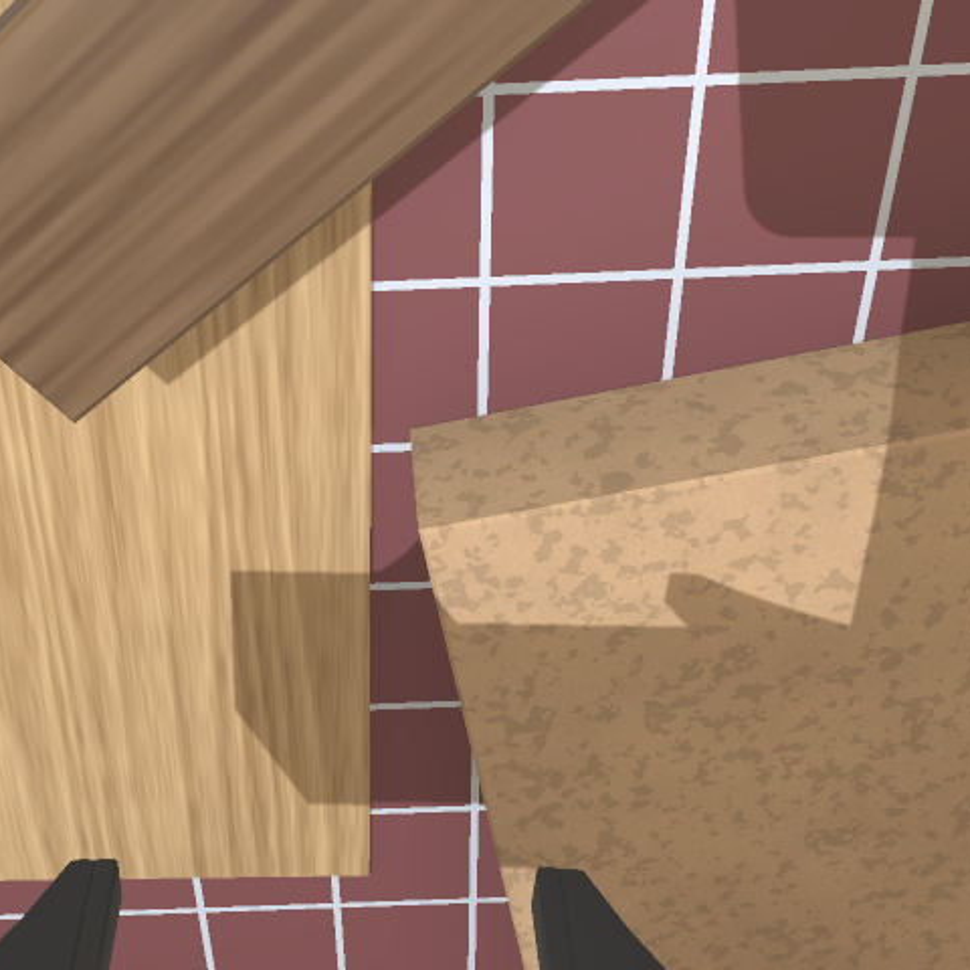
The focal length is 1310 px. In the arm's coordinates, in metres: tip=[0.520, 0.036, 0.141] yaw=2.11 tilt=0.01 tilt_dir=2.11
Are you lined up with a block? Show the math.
Block: pixel (156, 160)
Going straight down, the gripper lands at: (330, 277)
Gap right in the picture ≈ -0.025 m
Gap up in the picture ≈ 0.035 m
Picture right, in the arm's axes = (cos(yaw), sin(yaw)) = (cos(2.11), sin(2.11)) = (-0.513, 0.858)
Picture up, in the arm's axes = (-sin(yaw), cos(yaw)) = (-0.858, -0.513)
Move = gap right * picture right + gap up * picture up = -0.025 * (-0.513, 0.858) + 0.035 * (-0.858, -0.513) = (-0.017, -0.039) m
Target = tip + move = (0.520, 0.036) + (-0.017, -0.039) = (0.503, -0.003) m
Distance to move = sqrt((-0.017)^2 + (-0.039)^2) = 0.043 m
Lined up (within 0.02 m)? 0.043 >= 0.02, so no
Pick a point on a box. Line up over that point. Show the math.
Box: pixel (849, 643)
Going straight down, the gripper lands at: (330, 277)
Gap right in the picture ≈ 0.096 m
Gap up in the picture ≈ -0.056 m
Picture right, in the arm's axes = (cos(yaw), sin(yaw)) = (cos(2.11), sin(2.11)) = (-0.513, 0.858)
Picture up, in the arm's axes = (-sin(yaw), cos(yaw)) = (-0.858, -0.513)
Move = gap right * picture right + gap up * picture up = 0.096 * (-0.513, 0.858) + (-0.056) * (-0.858, -0.513) = (-0.001, 0.111) m
Target = tip + move = (0.520, 0.036) + (-0.001, 0.111) = (0.519, 0.147) m
Distance to move = sqrt((-0.001)^2 + 0.111^2) = 0.111 m
Lined up already (within 0.02 m)? 0.111 >= 0.02, so no
